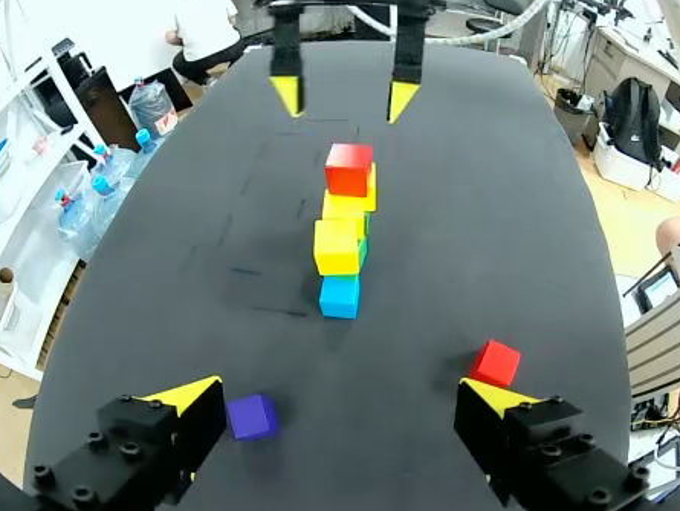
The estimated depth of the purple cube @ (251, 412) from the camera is 22 cm.
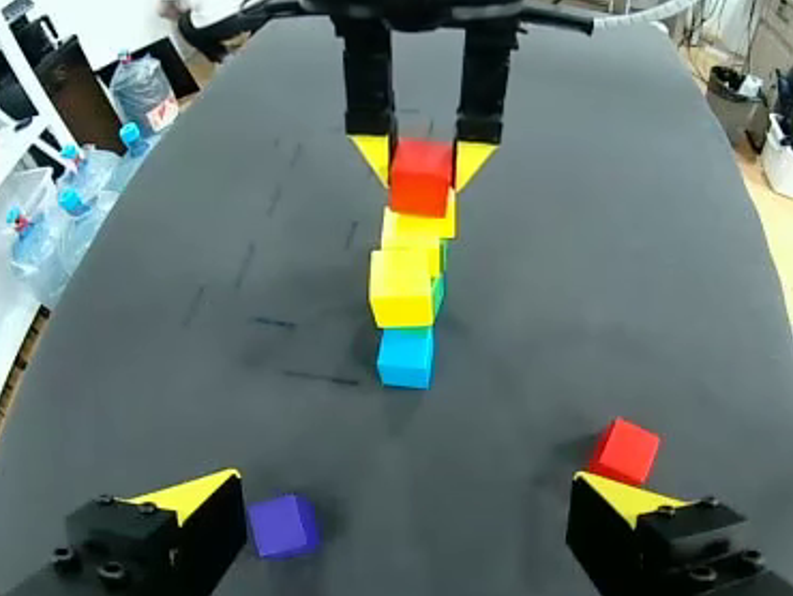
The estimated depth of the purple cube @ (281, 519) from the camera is 22 cm.
